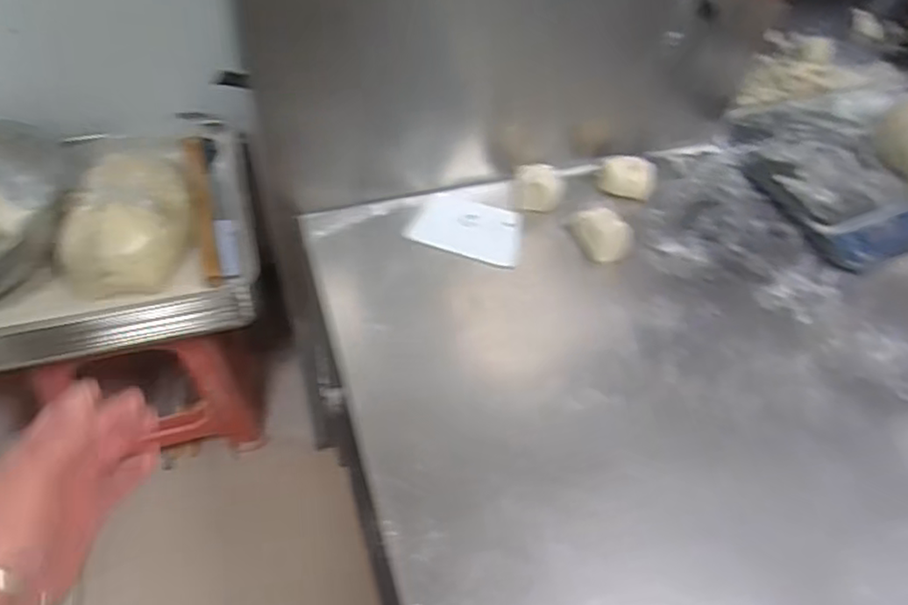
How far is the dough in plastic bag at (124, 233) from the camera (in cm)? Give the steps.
Edges: (124, 151), (124, 294)
Physical size ≈ 22.0 cm
Size in the image = 294 - 151 = 143 px
Focal length ≈ 670 px
Depth = focal length × physical size / size in the image = 670 × 22.0 / 143 = 103.1 cm
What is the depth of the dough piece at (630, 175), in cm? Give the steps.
Edges: (596, 178), (657, 178)
Physical size ≈ 7.7 cm
Size in the image = 657 - 596 = 61 px
Depth = focal length × physical size / size in the image = 670 × 7.7 / 61 = 84.6 cm
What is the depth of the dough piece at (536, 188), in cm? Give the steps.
Edges: (513, 187), (565, 187)
Physical size ≈ 6.5 cm
Size in the image = 565 - 513 = 52 px
Depth = focal length × physical size / size in the image = 670 × 6.5 / 52 = 83.8 cm
